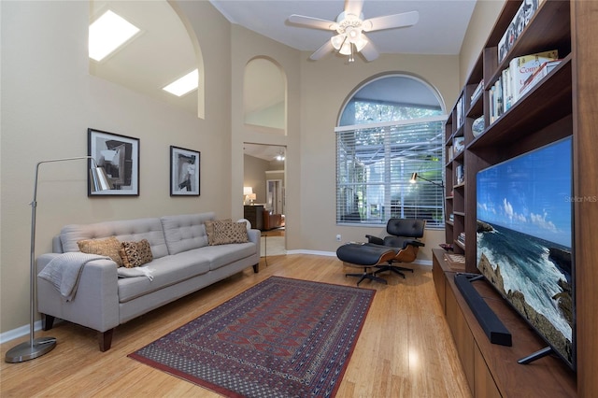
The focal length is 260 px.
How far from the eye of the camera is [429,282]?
338 centimetres

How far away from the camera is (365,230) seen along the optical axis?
15.5 feet

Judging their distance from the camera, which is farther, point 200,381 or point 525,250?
point 200,381

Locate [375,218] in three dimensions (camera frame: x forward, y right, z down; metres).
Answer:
(4.76, 1.42, 0.36)

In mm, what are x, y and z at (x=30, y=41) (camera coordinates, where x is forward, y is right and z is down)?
(2131, -2238, -1311)

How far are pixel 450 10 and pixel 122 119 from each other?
14.1 ft

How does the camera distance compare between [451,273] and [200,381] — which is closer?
[200,381]

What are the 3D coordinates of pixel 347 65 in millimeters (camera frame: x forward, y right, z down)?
(4824, 907, -2511)

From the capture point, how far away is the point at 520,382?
0.95 meters

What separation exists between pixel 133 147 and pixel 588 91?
355 centimetres

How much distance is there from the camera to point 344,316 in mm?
2416

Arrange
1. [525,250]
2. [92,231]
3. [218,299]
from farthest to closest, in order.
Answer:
[218,299] → [92,231] → [525,250]

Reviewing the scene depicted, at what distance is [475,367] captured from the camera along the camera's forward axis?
1.30 meters

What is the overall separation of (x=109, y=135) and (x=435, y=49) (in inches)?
190

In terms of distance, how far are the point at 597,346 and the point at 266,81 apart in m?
7.02

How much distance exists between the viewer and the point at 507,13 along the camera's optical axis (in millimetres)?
1508

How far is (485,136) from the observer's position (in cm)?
181

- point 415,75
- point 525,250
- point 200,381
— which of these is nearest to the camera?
point 525,250

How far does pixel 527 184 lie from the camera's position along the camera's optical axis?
1.23m

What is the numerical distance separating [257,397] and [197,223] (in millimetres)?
2557

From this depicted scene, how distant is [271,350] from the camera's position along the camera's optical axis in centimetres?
188

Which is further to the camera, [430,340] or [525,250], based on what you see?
[430,340]

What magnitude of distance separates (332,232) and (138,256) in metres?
3.29
